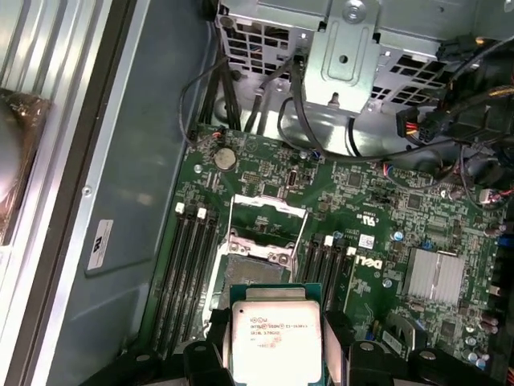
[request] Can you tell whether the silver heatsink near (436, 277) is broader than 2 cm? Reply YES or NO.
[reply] YES.
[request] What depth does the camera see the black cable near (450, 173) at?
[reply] ~28.4 cm.
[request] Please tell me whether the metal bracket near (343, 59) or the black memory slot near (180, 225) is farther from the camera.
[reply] The black memory slot.
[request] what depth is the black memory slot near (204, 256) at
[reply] ~29.3 cm.
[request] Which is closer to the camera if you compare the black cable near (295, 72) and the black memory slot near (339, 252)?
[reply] The black cable.
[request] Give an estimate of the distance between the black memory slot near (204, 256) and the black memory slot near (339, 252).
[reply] ~12.3 cm.
